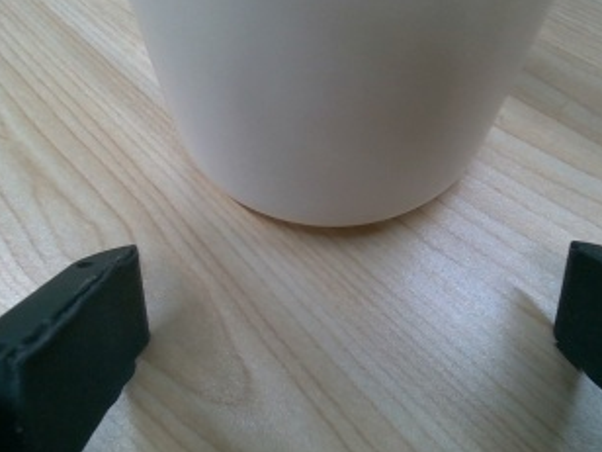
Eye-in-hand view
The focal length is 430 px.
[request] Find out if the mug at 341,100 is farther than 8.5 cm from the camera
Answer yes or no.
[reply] No.
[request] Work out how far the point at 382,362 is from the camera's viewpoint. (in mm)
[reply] 94 mm.
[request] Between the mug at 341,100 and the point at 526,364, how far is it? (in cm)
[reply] 7.3 cm.
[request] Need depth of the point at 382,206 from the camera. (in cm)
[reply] 8.8 cm.
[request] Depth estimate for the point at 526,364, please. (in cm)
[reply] 9.3 cm.
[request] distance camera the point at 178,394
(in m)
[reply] 0.092 m.
